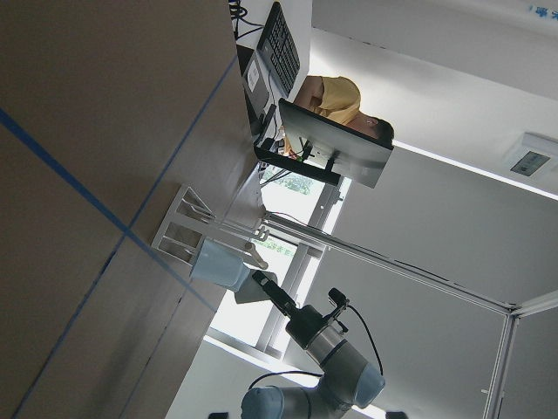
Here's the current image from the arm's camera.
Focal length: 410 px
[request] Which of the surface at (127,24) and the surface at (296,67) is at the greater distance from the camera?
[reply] The surface at (296,67)
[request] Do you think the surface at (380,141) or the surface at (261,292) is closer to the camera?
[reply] The surface at (261,292)
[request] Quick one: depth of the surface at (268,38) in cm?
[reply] 115.5 cm
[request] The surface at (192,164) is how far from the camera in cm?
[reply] 77.6 cm
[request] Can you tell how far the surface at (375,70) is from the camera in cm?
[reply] 243.0 cm
